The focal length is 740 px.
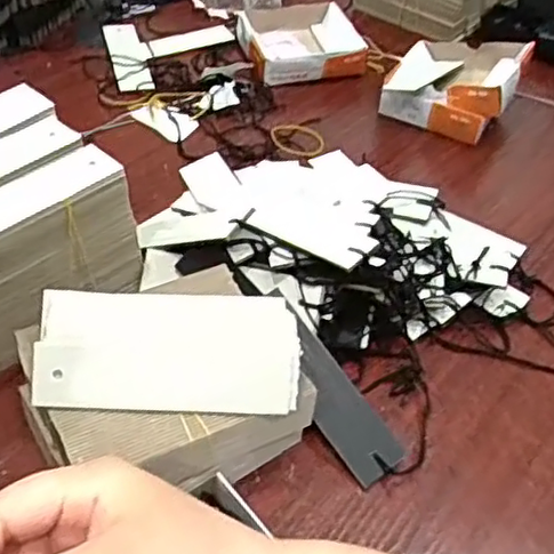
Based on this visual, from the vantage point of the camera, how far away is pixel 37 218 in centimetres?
41.8

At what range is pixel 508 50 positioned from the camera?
2.455ft

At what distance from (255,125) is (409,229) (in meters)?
0.20

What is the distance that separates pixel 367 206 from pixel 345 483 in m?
0.21

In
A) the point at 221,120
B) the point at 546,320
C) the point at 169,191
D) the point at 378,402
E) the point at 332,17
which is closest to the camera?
the point at 378,402

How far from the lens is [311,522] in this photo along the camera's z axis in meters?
0.41

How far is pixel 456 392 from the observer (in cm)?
48.1

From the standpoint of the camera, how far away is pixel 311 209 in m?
0.54

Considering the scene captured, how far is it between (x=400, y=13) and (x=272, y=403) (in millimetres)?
622

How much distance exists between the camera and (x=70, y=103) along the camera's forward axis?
0.70 meters

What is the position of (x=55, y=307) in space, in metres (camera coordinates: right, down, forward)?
(-0.115, 0.016, 0.385)

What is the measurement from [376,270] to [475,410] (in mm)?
110

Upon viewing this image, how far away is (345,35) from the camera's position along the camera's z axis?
2.589 feet

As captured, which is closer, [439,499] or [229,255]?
[439,499]

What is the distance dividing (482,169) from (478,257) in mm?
176

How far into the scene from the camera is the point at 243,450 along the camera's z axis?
40.0 cm

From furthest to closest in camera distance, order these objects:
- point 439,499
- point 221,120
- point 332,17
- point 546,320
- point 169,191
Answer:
1. point 332,17
2. point 221,120
3. point 169,191
4. point 546,320
5. point 439,499

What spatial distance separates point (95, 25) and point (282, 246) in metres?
0.45

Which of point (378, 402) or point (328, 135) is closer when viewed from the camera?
point (378, 402)

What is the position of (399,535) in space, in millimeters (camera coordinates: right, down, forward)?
(68, 143, 412)

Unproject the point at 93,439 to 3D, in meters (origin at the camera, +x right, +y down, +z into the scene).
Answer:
(-0.089, 0.078, 0.360)

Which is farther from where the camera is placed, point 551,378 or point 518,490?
point 551,378

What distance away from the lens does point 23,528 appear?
268mm
